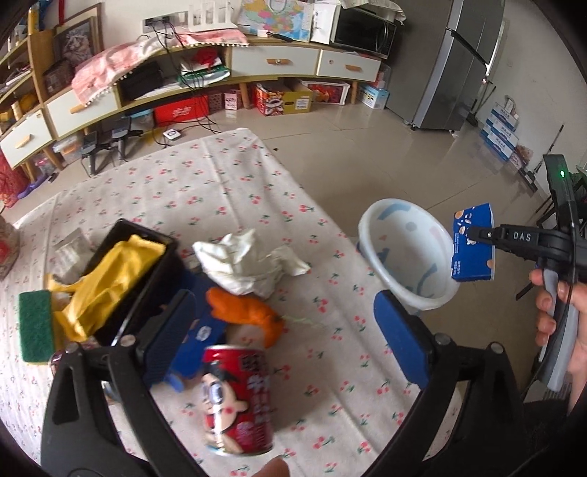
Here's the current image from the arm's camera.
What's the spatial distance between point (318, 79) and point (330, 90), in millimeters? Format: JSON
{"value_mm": 116}

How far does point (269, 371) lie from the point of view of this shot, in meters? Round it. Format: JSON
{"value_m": 0.17}

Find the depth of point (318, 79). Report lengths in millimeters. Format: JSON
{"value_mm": 1131}

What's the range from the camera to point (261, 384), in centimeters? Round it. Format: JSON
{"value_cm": 13}

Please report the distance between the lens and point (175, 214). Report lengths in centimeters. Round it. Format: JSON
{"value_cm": 26}

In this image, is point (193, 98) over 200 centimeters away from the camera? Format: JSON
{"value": false}

